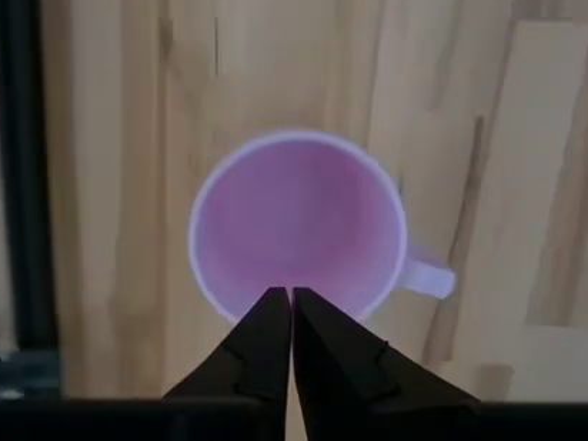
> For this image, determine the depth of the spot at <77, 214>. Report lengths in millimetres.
253 millimetres
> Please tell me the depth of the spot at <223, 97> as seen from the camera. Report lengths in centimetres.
24.6 centimetres
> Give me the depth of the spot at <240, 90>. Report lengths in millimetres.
246 millimetres
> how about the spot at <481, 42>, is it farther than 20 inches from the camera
no
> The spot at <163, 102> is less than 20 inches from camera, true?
yes
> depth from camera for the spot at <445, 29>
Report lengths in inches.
9.8 inches
